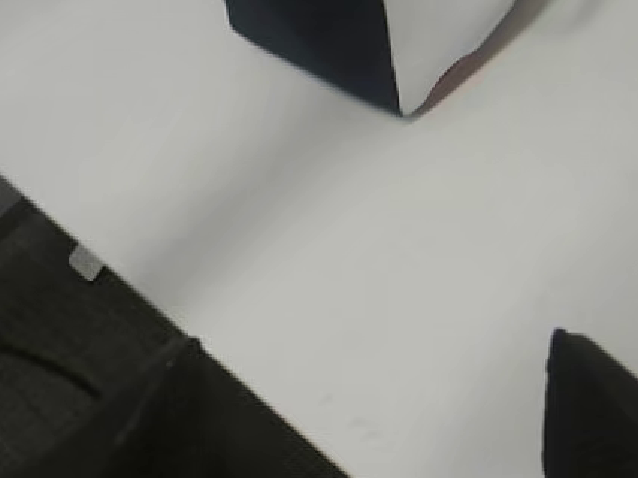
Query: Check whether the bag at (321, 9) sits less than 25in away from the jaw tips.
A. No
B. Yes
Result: B
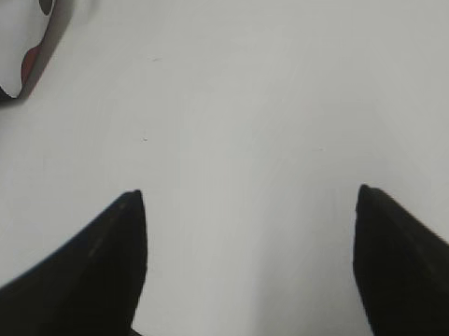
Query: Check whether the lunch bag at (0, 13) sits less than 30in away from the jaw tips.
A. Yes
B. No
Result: A
